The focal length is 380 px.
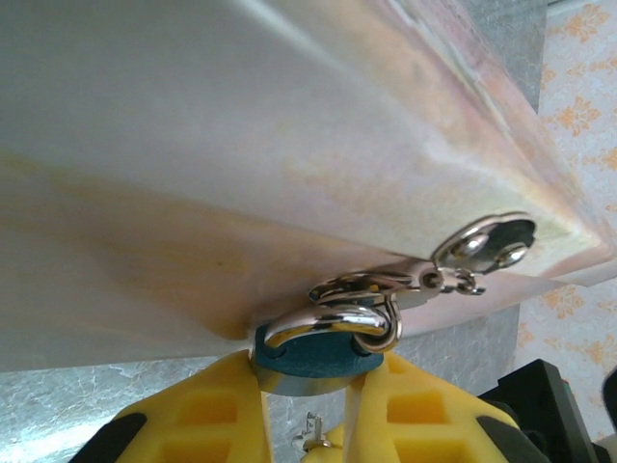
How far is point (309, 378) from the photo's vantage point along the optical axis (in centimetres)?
7.3

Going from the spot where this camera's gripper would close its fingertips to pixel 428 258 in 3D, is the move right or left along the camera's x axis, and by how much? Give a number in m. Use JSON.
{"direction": "right", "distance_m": 0.022}

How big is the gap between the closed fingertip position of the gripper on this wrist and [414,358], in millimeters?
291

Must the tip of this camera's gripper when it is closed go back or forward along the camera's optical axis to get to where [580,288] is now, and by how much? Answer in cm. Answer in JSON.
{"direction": "forward", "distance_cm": 47.1}

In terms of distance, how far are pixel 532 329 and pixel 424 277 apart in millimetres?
654

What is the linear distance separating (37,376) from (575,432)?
204 millimetres

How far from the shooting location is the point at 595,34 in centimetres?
57.0

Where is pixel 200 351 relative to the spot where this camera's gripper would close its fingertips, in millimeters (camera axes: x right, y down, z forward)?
(-29, -3, 7)

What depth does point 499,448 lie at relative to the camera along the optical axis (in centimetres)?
5.5

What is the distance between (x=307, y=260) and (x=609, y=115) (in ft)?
2.249

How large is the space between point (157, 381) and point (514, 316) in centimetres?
52.2

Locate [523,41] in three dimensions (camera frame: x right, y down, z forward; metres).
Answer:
(0.288, -0.249, 0.490)

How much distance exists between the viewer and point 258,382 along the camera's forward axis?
0.078m

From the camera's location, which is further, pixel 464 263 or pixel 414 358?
pixel 414 358

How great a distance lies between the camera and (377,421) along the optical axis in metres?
0.062

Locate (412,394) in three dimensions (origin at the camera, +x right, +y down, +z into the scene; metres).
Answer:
(0.020, 0.031, 0.071)

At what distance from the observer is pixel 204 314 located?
8.1 centimetres

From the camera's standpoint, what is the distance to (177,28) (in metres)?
0.038

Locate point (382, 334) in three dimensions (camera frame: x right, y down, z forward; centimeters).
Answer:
(1.5, 1.9, 7.1)

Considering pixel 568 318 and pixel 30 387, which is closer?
pixel 30 387

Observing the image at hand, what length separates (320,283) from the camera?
0.237 ft

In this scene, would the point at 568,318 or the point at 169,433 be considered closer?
the point at 169,433

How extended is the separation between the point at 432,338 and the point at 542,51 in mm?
457

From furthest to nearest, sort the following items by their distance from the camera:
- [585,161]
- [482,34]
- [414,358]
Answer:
[585,161] → [482,34] → [414,358]

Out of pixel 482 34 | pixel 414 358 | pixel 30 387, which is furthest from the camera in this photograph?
pixel 482 34

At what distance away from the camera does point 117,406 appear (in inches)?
6.82

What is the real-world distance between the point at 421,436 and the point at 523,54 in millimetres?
577
